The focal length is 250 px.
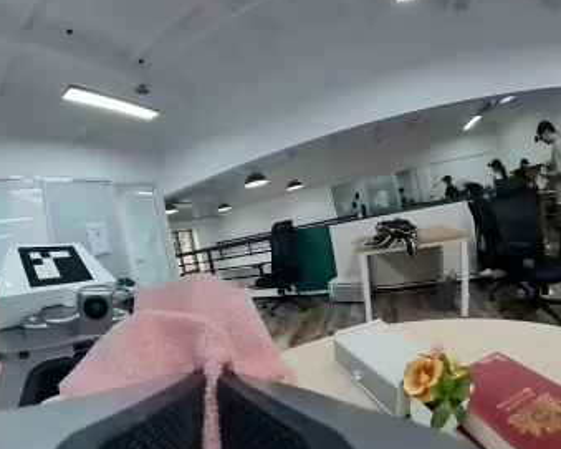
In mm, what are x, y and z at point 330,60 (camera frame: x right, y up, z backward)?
(762, 2239, -3250)

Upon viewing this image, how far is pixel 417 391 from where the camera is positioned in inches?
12.04

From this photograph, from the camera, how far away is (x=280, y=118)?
355.4 cm

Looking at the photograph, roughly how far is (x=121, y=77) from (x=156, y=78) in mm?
534

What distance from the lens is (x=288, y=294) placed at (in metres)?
3.546

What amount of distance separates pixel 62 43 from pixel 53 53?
0.154 metres

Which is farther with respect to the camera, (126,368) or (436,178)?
(436,178)

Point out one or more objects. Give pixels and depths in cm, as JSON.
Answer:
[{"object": "pink cloth", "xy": [184, 338], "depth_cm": 10.4}]

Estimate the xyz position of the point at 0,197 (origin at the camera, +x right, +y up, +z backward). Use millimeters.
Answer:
(-3292, 441, -1843)

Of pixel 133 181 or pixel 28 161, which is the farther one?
pixel 133 181

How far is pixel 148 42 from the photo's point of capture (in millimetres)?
2600

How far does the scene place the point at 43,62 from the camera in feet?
6.101

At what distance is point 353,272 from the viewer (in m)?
3.285

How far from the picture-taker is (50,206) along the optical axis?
7.927 feet

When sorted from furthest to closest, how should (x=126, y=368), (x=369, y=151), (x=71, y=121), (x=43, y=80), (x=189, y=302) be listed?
(x=369, y=151) → (x=71, y=121) → (x=43, y=80) → (x=189, y=302) → (x=126, y=368)

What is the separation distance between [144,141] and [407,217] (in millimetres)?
4446

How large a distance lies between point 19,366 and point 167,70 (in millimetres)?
4112

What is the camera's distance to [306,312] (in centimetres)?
302.1
